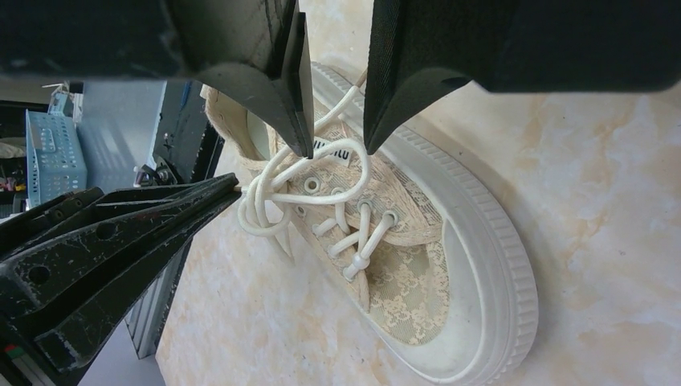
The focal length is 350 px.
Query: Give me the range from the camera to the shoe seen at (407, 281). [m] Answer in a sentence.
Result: Its depth is about 0.193 metres.
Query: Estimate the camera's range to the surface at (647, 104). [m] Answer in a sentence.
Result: I'd estimate 0.146 metres.
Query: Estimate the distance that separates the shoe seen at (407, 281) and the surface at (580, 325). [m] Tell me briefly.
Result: Roughly 0.085 metres in a straight line.
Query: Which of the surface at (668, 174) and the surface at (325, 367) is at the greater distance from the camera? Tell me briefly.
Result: Looks like the surface at (325, 367).
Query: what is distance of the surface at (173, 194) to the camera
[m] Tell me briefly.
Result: Looks like 0.218 metres.
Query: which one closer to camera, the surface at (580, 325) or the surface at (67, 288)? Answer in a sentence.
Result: The nearer one is the surface at (67, 288).
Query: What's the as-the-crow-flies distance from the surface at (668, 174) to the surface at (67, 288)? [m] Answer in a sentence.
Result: That's roughly 0.256 metres.
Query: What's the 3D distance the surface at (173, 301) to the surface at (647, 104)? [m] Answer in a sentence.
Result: The distance is about 0.576 metres.
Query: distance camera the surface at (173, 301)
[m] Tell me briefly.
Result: Roughly 0.528 metres from the viewpoint.
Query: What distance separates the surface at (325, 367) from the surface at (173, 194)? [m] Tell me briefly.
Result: 0.195 metres
